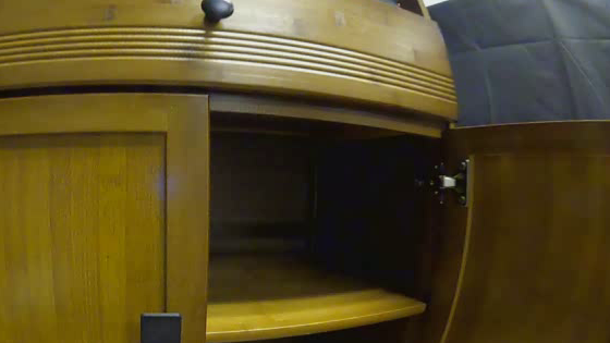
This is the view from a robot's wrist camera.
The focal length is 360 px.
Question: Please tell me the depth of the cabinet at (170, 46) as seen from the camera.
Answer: about 0.256 metres

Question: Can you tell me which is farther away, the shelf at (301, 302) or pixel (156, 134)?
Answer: the shelf at (301, 302)

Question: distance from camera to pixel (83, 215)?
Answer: about 0.221 metres

